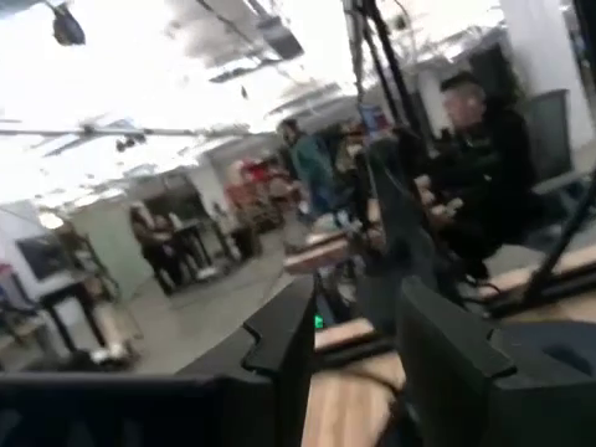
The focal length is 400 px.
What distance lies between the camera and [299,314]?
8.0 centimetres

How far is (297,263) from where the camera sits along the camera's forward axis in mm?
1981

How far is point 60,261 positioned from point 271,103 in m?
3.00

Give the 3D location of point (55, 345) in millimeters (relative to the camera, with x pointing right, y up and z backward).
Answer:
(-2230, -1129, -3829)

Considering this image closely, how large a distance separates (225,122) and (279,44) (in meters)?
1.22

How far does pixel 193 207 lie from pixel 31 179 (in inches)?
69.03

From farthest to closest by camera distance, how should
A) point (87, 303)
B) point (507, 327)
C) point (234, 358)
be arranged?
point (87, 303) → point (507, 327) → point (234, 358)

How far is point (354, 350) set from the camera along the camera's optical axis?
828 mm

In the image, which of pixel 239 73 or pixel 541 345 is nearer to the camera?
pixel 541 345

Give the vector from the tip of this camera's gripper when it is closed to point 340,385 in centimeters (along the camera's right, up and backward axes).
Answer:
(6.4, -28.5, -64.0)

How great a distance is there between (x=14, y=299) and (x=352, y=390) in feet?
14.14

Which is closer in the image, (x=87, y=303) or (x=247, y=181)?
(x=87, y=303)

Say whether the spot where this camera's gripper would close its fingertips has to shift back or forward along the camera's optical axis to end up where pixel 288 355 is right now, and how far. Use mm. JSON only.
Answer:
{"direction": "back", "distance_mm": 44}

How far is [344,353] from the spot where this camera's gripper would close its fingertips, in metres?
0.77

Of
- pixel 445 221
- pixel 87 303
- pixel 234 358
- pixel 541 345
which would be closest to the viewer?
pixel 234 358

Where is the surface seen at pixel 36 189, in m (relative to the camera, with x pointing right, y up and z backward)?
(-2.798, 0.367, -4.493)

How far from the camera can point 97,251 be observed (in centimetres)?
476.6

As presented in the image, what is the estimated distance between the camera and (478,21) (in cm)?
394.7

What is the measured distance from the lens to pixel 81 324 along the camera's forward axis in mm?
4381

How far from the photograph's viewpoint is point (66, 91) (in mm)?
4217

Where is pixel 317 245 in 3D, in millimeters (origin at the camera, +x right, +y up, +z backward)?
(105, -113, -2104)

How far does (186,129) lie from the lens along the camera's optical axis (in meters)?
5.17

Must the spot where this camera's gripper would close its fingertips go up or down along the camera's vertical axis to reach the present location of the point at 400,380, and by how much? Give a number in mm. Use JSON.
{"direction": "down", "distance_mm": 253}

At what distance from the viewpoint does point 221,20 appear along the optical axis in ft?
14.74

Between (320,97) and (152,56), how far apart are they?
6.446ft

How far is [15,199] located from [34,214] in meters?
0.22
